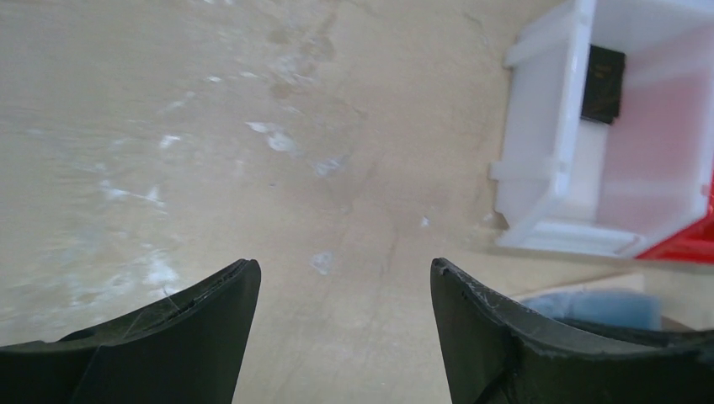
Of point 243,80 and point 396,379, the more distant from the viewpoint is point 396,379.
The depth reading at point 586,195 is 12.2 in.
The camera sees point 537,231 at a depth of 10.0 in.
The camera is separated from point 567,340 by 2.6 in.
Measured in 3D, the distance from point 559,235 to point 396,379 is 6.5 in.
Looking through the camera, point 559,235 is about 10.3 in away.
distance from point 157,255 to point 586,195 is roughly 13.5 in
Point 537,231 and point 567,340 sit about 8.1 in from each other.
